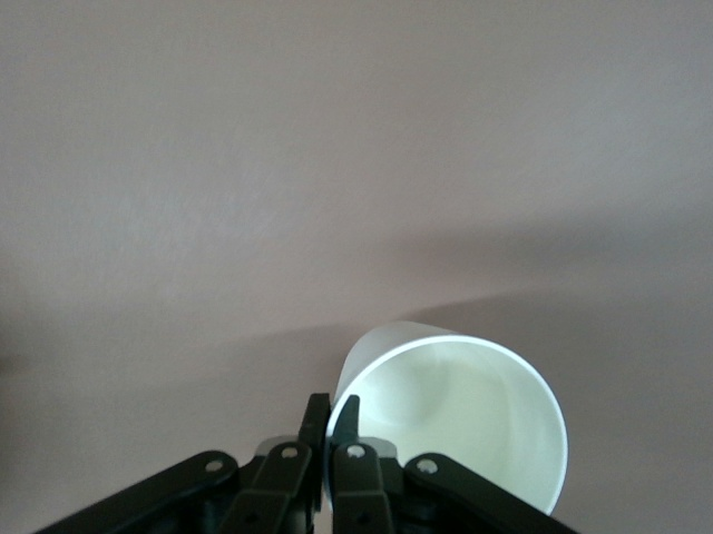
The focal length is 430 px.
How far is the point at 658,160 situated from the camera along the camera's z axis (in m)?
0.251

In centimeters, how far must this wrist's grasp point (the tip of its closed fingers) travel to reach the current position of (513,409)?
7.3

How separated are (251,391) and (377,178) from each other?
15.2 cm

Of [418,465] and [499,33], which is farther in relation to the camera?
[499,33]

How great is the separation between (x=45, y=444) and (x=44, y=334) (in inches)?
2.83

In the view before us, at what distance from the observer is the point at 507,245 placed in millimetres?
257

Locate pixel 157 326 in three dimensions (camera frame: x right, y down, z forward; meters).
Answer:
(-0.125, 0.034, 0.266)

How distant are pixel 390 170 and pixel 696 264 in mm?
192

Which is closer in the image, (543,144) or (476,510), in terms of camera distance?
(476,510)

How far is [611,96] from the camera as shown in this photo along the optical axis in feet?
0.815

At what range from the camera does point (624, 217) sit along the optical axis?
25.5 cm

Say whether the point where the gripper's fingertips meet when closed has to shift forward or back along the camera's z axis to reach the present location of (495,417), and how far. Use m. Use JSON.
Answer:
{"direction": "forward", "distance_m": 0.019}

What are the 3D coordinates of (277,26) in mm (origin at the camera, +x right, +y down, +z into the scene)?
(-48, -143, 248)

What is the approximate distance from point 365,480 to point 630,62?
0.270m

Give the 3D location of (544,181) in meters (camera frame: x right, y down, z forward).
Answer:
(0.109, -0.053, 0.254)

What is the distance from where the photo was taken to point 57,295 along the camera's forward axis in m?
0.265

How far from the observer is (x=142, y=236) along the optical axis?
261mm

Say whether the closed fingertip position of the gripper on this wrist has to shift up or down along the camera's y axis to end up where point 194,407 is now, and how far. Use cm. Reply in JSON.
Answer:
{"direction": "down", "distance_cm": 2.3}

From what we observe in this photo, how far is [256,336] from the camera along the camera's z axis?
0.265 metres

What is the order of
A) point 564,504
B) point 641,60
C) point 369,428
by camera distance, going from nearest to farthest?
point 369,428 → point 641,60 → point 564,504

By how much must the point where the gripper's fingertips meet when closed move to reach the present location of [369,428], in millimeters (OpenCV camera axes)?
(15, 15, 48)

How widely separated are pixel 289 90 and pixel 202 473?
0.698 ft

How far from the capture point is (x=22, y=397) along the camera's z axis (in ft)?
0.891

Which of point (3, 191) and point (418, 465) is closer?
point (418, 465)

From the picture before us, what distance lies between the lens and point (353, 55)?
24.9 centimetres

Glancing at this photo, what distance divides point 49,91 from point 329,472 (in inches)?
10.74

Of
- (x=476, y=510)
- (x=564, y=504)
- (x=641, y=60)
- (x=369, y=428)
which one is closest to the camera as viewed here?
(x=476, y=510)
